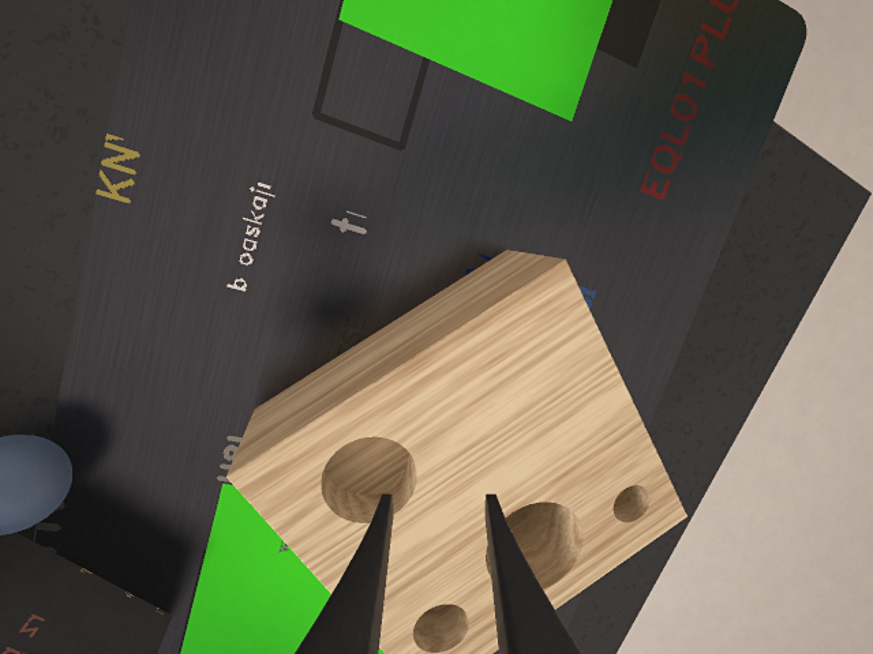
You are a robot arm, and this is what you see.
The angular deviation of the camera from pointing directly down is 18 deg.
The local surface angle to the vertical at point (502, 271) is 0 deg.
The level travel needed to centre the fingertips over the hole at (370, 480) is 3.3 centimeters.
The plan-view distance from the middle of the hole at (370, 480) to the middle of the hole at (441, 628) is 8.3 centimeters.
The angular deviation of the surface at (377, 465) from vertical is 90 deg.
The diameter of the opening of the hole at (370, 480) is 3.8 centimeters.
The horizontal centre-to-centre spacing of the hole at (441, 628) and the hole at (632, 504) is 10.4 centimeters.
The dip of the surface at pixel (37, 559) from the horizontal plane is 90 deg.
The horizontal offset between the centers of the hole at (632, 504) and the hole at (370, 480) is 12.3 centimeters.
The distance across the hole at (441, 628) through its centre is 2.6 centimeters.
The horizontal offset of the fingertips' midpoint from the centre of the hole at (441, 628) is 10.9 centimeters.
